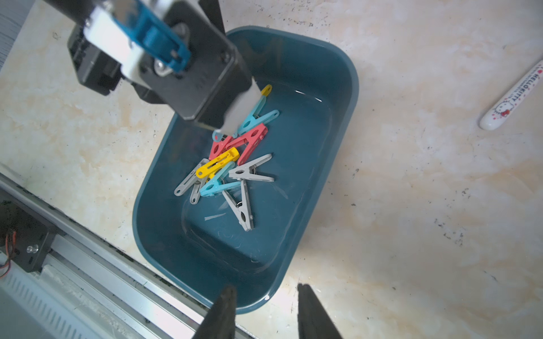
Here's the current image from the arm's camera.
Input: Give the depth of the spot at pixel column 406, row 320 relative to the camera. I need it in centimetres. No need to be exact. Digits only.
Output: 18
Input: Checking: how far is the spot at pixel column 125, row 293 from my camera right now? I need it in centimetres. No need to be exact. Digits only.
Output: 25
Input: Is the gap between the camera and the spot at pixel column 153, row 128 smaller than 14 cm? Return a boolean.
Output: False
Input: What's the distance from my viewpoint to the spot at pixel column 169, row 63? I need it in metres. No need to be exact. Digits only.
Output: 0.08
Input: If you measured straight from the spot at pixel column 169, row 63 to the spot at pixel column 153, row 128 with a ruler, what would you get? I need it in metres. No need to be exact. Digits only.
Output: 0.24
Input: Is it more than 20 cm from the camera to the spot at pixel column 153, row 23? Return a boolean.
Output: False
